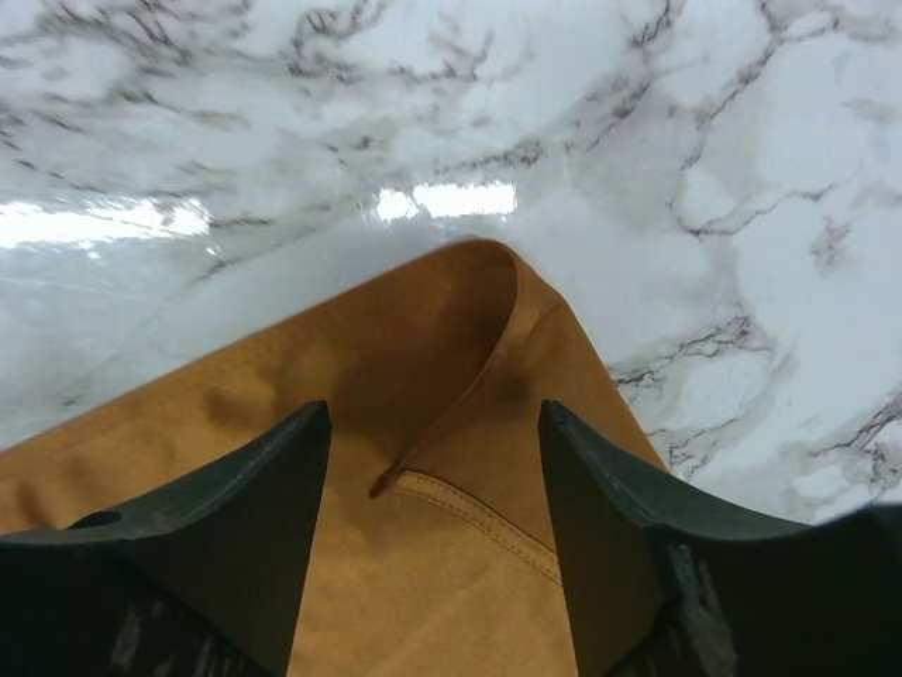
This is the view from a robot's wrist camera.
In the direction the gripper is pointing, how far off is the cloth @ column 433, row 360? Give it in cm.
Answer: 2.0 cm
